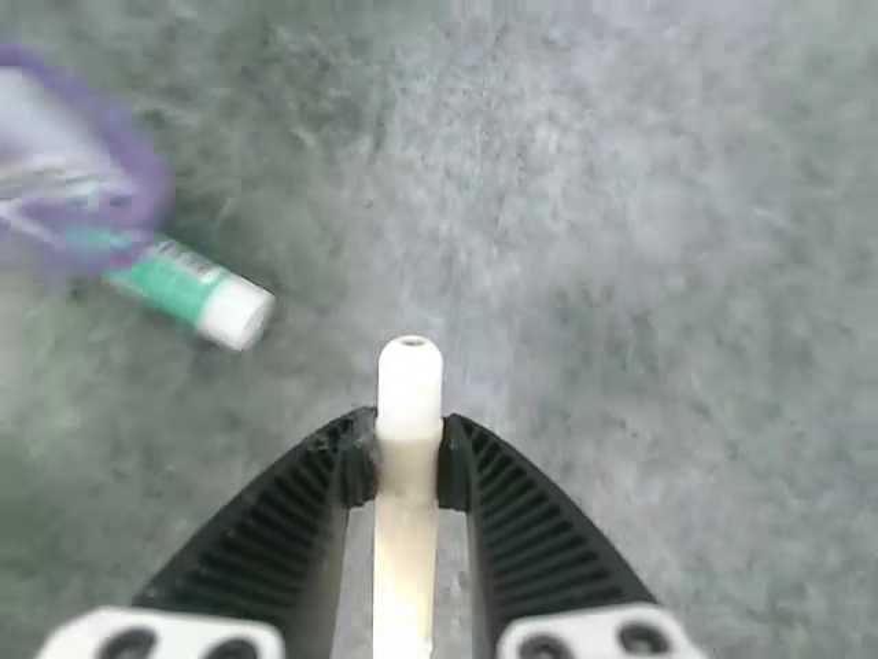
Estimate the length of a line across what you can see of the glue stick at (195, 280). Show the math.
Physical span: about 2.0 cm
Edges: (176, 317), (207, 259)
Span in pixels = sqrt((207 - 176)^2 + (317 - 259)^2) = 66 px
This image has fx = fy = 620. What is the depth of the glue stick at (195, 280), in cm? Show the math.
Distance from the camera = focal length * physical span / span in pixels = 620 * 2.0 / 66 = 18.8 cm
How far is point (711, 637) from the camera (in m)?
0.212
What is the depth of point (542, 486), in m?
0.107
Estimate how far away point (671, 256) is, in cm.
20.3
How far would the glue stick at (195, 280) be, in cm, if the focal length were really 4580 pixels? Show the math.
Distance from the camera = focal length * physical span / span in pixels = 4580 * 2.0 / 66 = 138.8 cm
